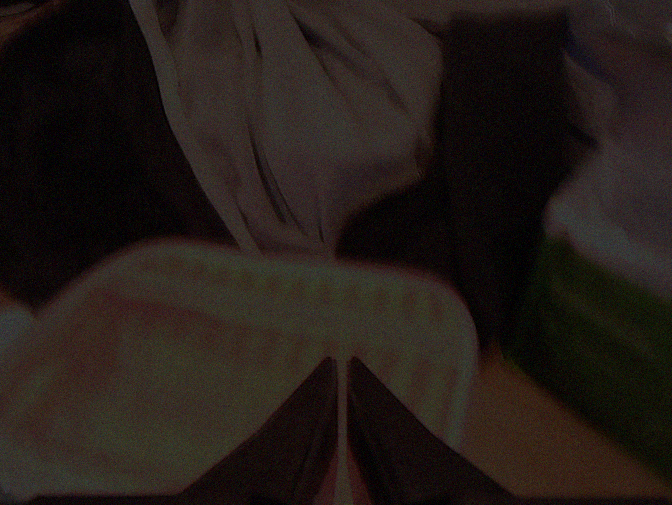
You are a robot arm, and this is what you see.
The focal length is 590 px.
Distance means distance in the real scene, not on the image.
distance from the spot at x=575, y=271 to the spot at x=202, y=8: 32 centimetres
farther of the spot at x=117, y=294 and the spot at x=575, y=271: the spot at x=117, y=294
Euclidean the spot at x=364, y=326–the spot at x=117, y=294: 17 centimetres
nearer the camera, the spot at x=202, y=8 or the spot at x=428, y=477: the spot at x=428, y=477
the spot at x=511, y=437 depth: 38 centimetres
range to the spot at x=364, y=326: 37 centimetres
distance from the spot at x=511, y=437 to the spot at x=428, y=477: 33 centimetres
